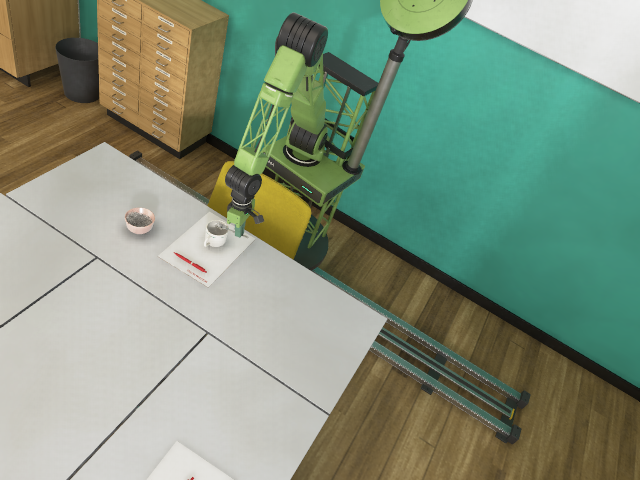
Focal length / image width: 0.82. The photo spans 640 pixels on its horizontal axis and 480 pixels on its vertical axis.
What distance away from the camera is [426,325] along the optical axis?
2925 millimetres

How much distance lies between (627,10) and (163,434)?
7.221ft

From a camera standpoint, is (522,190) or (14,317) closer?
(14,317)

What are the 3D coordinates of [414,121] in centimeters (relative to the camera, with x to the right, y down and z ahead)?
(48.6, -60.9, 271.6)

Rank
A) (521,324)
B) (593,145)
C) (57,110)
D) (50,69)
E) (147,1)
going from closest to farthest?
(593,145), (147,1), (521,324), (57,110), (50,69)

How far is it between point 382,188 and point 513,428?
4.665 feet

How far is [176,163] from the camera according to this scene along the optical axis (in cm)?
328.4

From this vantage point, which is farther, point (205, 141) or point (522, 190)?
point (205, 141)

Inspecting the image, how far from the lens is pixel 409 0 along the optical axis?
1.803m

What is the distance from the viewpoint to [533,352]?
3.002 metres

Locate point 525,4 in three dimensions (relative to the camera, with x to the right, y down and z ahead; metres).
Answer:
(0.844, -0.967, 2.169)

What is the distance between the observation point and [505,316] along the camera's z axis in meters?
3.091

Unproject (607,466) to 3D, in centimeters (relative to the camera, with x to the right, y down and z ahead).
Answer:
(142.2, 112.0, 261.2)

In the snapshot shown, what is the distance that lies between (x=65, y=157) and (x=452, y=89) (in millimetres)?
2190

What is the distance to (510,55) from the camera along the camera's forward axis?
7.626ft

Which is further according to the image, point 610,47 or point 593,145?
point 593,145

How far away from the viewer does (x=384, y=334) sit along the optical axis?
2.767 metres

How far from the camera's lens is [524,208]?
2.683 m

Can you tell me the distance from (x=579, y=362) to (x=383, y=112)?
1.802 metres

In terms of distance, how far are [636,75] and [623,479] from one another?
190.3cm

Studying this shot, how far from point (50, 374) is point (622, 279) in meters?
2.548

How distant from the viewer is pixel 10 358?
1.436 m

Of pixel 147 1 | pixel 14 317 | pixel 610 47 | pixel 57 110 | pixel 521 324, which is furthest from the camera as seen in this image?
pixel 57 110
